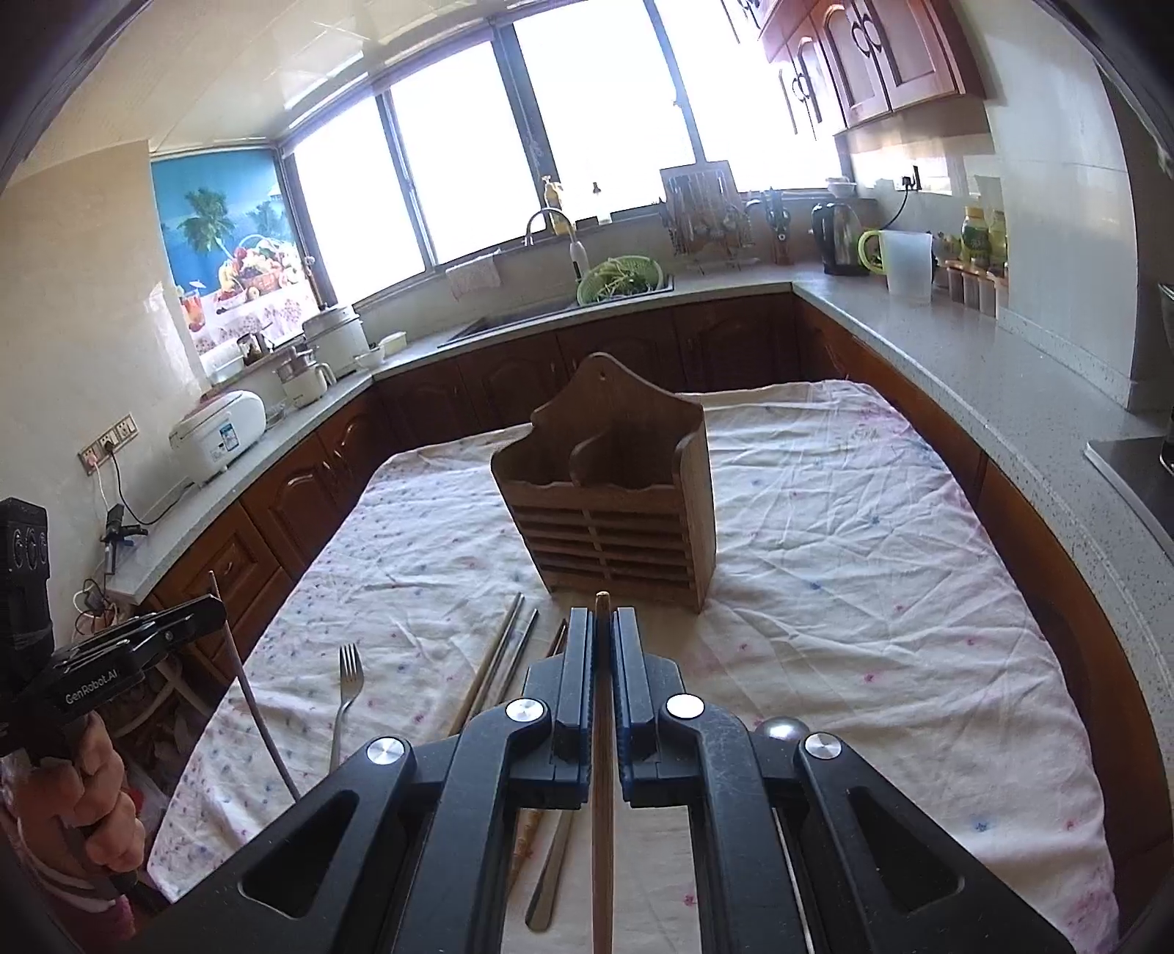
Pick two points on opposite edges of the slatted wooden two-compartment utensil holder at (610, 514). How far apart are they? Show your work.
Physical size: about 18.3 cm
Edge pixels: (592, 591), (623, 365)
Size in the image = sqrt((623 - 592)^2 + (591 - 365)^2) = 228 px
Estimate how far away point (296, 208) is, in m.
1.651
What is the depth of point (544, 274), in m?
1.674
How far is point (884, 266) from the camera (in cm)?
75.6
